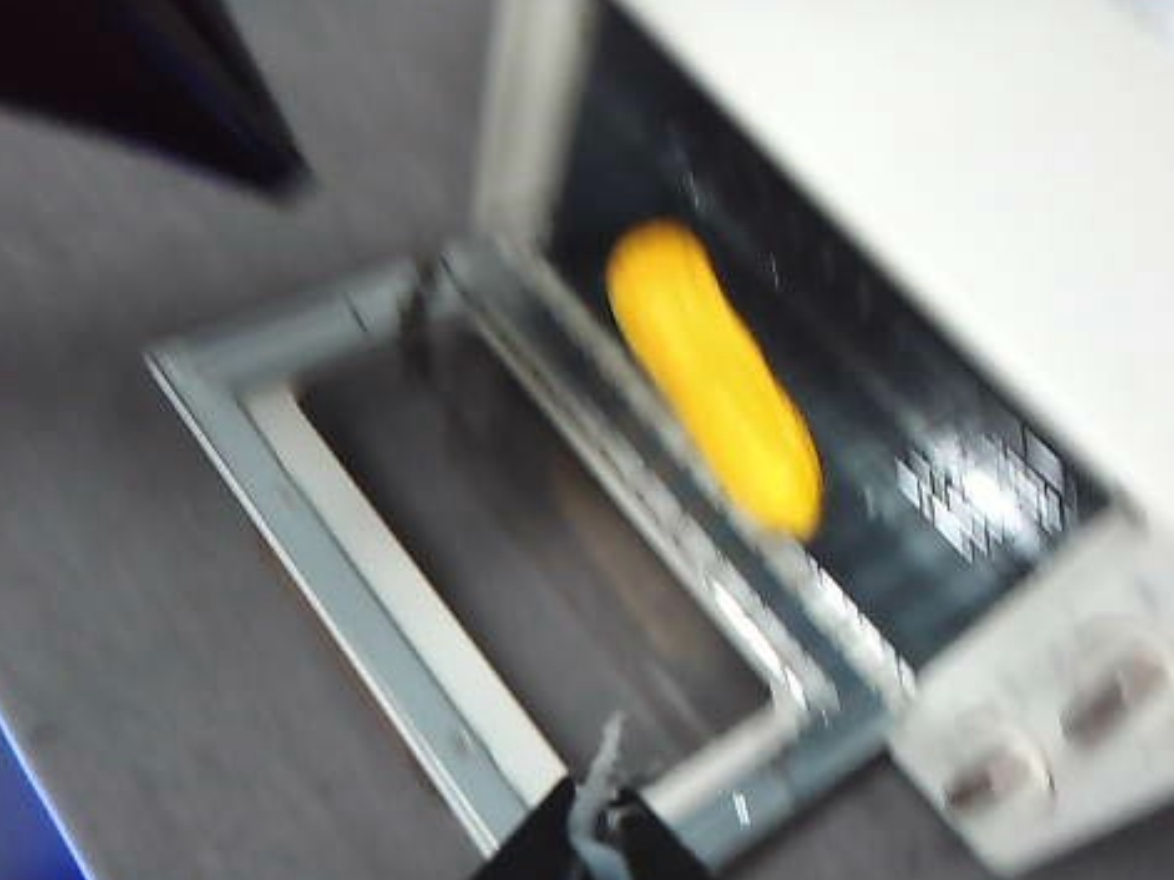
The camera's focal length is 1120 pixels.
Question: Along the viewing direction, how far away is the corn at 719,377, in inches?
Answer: About 16 in

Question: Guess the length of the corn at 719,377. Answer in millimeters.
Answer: About 137 mm

